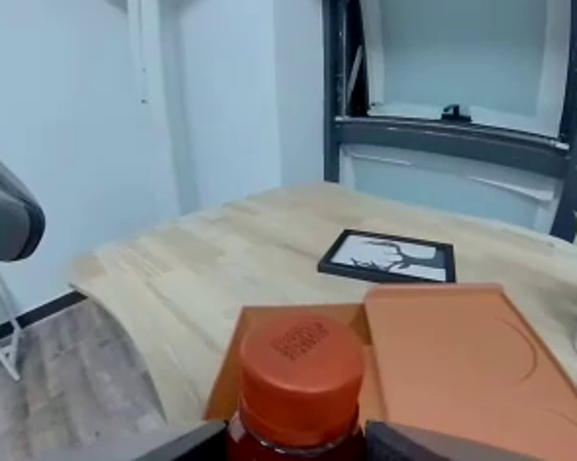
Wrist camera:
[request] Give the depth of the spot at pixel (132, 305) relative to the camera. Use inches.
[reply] Estimated at 15.5 in.
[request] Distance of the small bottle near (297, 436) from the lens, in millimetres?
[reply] I'd estimate 68 mm.
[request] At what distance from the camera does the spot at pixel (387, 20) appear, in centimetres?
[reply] 109.6 cm.
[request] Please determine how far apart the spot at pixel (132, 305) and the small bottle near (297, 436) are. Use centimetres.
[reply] My estimate is 40.3 cm.
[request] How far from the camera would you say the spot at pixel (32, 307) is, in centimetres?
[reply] Roughly 137.5 cm from the viewpoint.
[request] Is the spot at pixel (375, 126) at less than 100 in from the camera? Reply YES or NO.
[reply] YES
